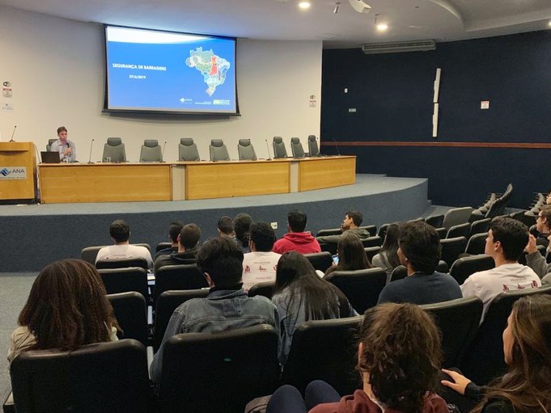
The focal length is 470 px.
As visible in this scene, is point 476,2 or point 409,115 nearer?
point 476,2

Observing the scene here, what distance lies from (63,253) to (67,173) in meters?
1.31

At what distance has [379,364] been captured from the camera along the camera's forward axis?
1089mm

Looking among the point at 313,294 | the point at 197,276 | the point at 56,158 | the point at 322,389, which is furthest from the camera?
the point at 56,158

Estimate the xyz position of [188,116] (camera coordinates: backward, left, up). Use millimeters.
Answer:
(-9899, 1847, 1915)

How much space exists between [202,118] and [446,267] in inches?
300

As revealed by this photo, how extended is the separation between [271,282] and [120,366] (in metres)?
1.16

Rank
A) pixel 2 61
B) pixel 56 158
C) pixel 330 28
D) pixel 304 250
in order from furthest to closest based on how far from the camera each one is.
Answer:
1. pixel 330 28
2. pixel 2 61
3. pixel 56 158
4. pixel 304 250

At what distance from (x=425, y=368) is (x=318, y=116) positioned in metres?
10.1

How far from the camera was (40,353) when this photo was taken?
4.95ft

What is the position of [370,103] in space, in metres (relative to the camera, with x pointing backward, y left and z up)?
(-11.39, -2.30, 2.52)

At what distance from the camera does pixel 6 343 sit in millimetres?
3352

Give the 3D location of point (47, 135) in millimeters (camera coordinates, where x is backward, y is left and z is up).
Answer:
(-8280, 4097, 1278)

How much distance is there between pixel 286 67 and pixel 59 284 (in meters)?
9.62

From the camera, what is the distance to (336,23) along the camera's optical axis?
29.0ft

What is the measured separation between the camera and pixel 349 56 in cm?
1146

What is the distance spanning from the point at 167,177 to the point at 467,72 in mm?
7195

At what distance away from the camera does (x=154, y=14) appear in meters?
7.94

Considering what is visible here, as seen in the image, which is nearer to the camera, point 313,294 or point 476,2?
point 313,294

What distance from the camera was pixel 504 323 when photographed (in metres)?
2.14

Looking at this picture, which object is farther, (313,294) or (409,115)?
(409,115)

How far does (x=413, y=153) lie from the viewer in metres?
11.1

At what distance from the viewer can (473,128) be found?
10261mm
